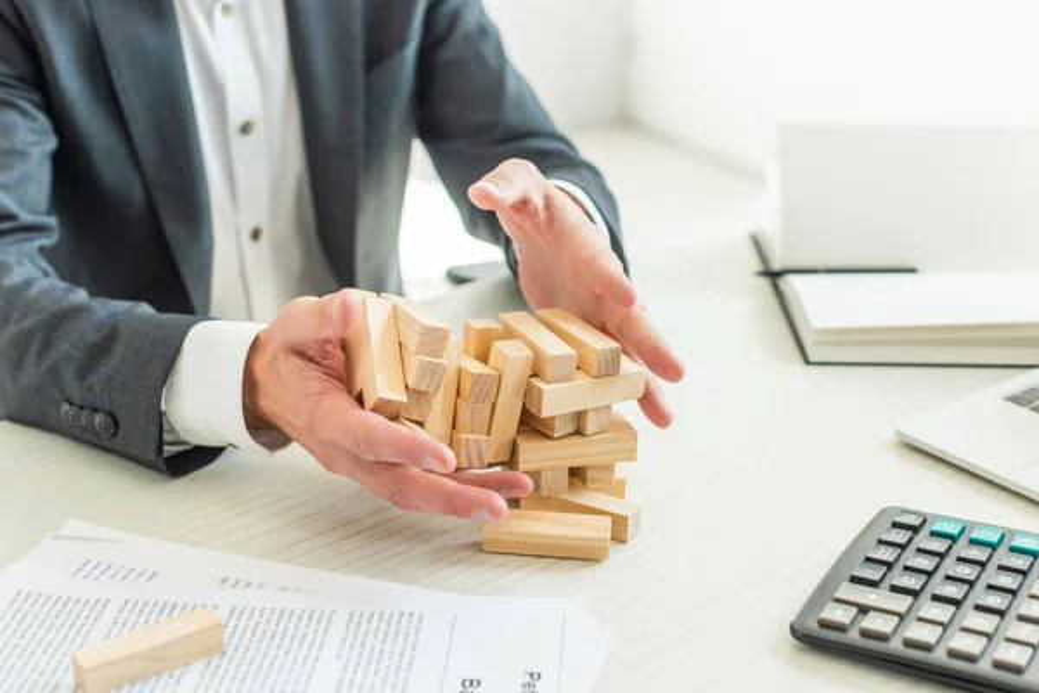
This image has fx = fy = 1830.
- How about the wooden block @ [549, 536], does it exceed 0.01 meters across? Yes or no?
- Yes
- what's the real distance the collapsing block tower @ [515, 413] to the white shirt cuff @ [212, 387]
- 0.188 meters
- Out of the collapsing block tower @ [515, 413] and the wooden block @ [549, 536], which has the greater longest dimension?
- The collapsing block tower
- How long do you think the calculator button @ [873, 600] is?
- 0.039 meters
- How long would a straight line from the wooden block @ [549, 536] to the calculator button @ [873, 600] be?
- 0.185 meters
